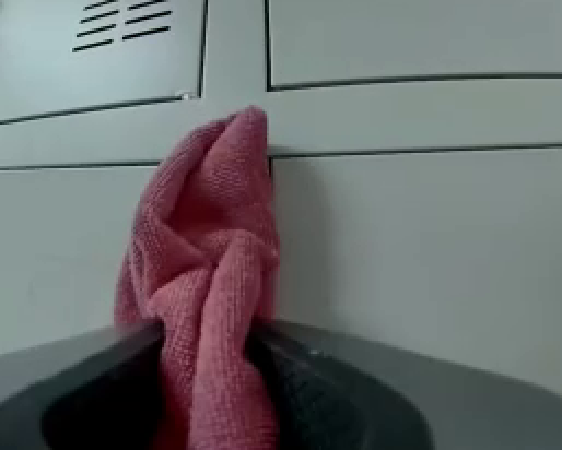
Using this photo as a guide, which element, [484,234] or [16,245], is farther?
[16,245]

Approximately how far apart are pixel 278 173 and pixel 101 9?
0.500 ft

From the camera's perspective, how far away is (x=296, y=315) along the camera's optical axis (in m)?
0.123

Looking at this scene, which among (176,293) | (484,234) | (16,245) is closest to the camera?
(176,293)

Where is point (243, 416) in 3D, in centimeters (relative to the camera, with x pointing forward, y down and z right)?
(8.0, 4.9, -0.8)

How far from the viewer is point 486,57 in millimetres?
125

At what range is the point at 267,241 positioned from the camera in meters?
0.114

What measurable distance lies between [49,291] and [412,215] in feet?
0.528

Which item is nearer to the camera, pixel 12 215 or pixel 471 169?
pixel 471 169

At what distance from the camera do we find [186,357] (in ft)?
0.290

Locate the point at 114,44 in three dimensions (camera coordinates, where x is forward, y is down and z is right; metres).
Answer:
(0.147, -0.098, -0.089)

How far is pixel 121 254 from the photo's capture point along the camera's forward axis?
132mm

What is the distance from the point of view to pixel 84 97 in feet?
0.475

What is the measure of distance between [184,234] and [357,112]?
0.082 metres

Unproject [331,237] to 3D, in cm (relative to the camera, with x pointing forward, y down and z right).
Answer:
(12.5, 0.5, 1.8)

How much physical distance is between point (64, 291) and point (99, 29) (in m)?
0.148

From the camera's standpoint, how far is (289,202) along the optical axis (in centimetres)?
12.7

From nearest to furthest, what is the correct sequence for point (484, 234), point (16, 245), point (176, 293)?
point (176, 293) < point (484, 234) < point (16, 245)

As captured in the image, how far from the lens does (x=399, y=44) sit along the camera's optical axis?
0.425ft

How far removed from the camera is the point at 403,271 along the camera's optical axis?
0.396 ft

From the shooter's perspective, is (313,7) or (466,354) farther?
(313,7)

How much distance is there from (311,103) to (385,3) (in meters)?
0.064

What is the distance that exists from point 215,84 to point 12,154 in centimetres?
12.7
